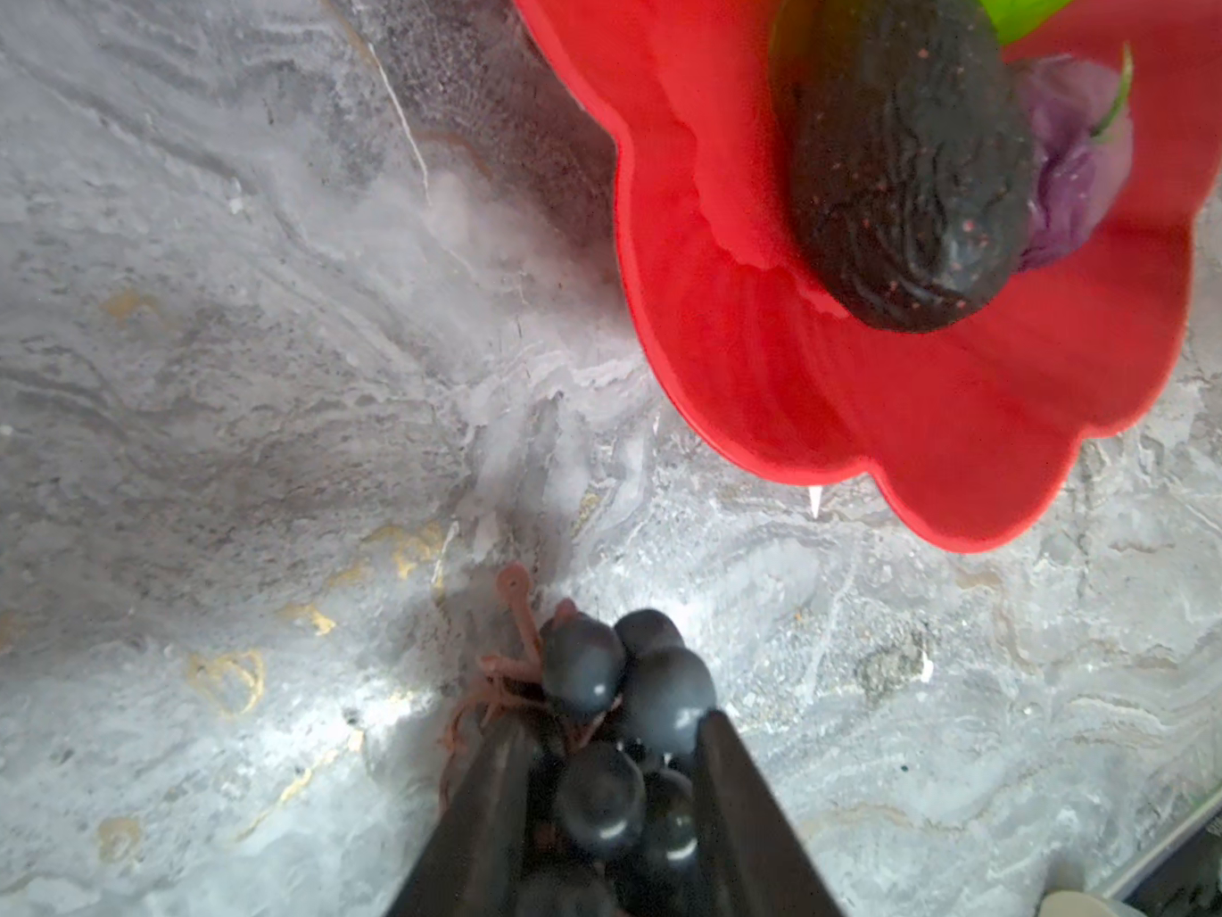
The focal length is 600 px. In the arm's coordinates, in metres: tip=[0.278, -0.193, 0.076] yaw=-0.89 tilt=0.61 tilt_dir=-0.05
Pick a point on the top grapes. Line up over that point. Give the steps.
Top grapes: at (604, 788)
Where the gripper would land: (561, 701)
Gap right in the image ≈ 0.005 m
Gap up in the image ≈ -0.013 m
Image right, in the arm's axes = (cos(yaw), sin(yaw)) = (cos(-0.89), sin(-0.89)) = (0.629, -0.777)
Image up, in the arm's axes = (-sin(yaw), cos(yaw)) = (0.777, 0.629)
Move = gap right * image right + gap up * image up = 0.005 * (0.629, -0.777) + (-0.013) * (0.777, 0.629) = (-0.007, -0.012) m
Goal = tip + move = (0.278, -0.193) + (-0.007, -0.012) = (0.271, -0.205) m
Distance to move = sqrt((-0.007)^2 + (-0.012)^2) = 0.014 m
Lined up before the move (within 0.02 m)? 0.014 < 0.02, so yes
